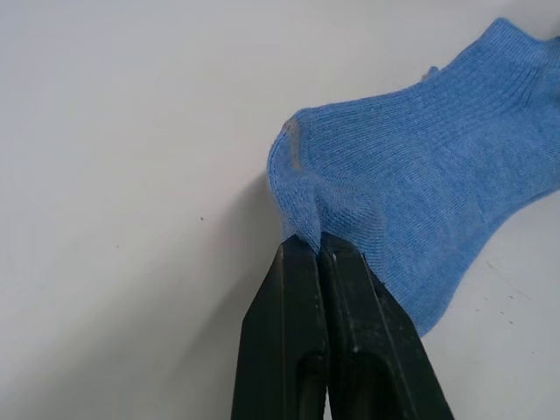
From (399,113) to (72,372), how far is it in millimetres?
142

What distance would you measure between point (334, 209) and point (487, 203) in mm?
82

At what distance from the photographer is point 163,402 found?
3.98 inches

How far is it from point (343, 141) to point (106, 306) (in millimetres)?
96

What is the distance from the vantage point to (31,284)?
113 mm

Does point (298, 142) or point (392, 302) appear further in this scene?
point (298, 142)

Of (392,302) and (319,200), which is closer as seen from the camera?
(392,302)

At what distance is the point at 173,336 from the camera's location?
111 millimetres

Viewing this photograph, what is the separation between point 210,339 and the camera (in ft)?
0.369

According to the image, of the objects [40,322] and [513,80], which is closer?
[40,322]

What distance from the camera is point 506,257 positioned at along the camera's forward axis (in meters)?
0.150

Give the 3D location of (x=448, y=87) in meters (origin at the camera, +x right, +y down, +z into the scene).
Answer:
(0.074, -0.053, 0.151)

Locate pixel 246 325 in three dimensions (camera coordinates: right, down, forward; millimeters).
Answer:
(-6, 21, 63)

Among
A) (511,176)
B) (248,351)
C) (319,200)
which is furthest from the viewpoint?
(511,176)

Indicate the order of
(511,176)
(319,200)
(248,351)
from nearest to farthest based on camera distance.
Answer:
1. (248,351)
2. (319,200)
3. (511,176)

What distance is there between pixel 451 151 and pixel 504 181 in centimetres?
2.8

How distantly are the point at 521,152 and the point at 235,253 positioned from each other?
0.428 ft

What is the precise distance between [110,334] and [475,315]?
131mm

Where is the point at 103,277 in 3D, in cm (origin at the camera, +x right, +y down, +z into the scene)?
(-5.9, 2.4, 11.7)

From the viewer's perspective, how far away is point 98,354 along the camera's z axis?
10.5 centimetres

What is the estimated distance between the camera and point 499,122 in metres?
0.153

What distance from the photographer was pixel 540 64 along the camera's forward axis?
16.2 centimetres

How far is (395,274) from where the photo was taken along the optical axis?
0.113 metres
